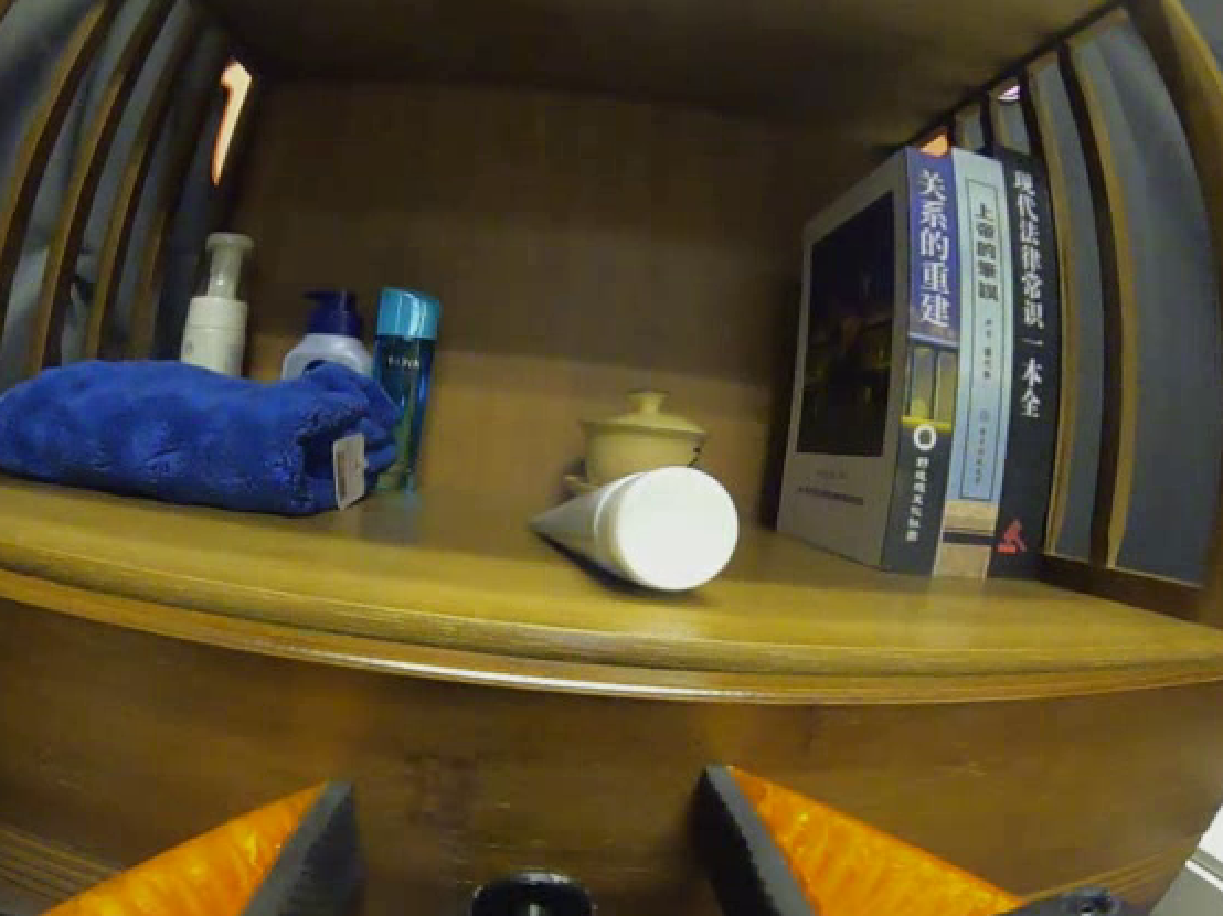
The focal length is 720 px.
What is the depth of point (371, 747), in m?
0.146
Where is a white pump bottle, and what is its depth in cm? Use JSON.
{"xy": [219, 307], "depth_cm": 47.2}
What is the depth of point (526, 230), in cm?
51.3
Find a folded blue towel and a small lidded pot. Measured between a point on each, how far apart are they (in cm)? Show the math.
Folded blue towel: pixel (190, 431), depth ≈ 26.7 cm
Small lidded pot: pixel (639, 440), depth ≈ 43.6 cm
Offset in the image plane ≈ 20.3 cm
Depth offset = 43.6 - 26.7 = 16.9 cm
Straight-line distance = √(offset in the image plane² + depth offset²) = √(20.3² + 16.9²) = 26.4 cm
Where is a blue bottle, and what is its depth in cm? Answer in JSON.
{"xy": [405, 367], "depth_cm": 47.4}
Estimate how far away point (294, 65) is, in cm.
46.4
